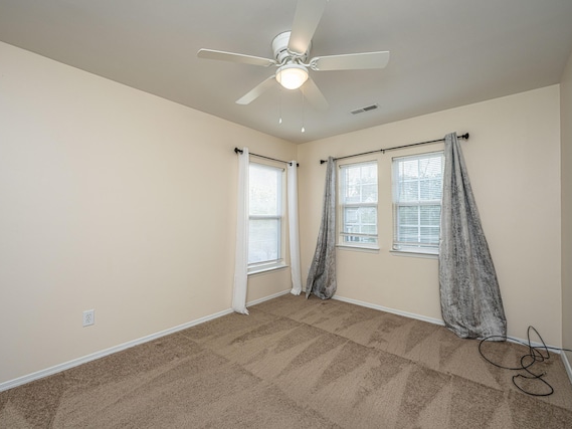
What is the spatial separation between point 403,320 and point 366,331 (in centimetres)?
62

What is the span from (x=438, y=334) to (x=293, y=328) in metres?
1.58

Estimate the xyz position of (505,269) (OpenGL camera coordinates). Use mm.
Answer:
(2276, -577, -2852)

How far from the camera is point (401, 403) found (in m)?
1.86

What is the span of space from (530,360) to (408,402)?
144 centimetres

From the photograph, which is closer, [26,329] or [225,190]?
[26,329]

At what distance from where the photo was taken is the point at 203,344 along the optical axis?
2634mm

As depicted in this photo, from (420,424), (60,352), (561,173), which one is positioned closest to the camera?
(420,424)

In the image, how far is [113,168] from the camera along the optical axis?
95.9 inches

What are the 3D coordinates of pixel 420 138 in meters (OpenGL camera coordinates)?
(1.68, 0.96, -3.39)

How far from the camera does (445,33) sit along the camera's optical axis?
1877 millimetres

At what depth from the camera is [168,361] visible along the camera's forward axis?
231cm

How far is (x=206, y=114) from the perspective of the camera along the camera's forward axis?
3236mm

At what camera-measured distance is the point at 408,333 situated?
2.97 m

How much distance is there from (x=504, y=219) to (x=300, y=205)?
8.83 feet

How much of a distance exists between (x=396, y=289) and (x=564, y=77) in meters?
2.65

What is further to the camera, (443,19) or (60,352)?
(60,352)

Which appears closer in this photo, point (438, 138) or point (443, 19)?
point (443, 19)

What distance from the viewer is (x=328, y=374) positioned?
2177mm

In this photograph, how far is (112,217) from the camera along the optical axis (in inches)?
95.5

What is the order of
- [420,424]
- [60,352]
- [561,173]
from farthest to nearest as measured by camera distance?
[561,173], [60,352], [420,424]

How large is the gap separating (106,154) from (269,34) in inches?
70.9

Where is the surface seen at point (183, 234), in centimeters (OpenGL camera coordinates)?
(-119, -23, -299)
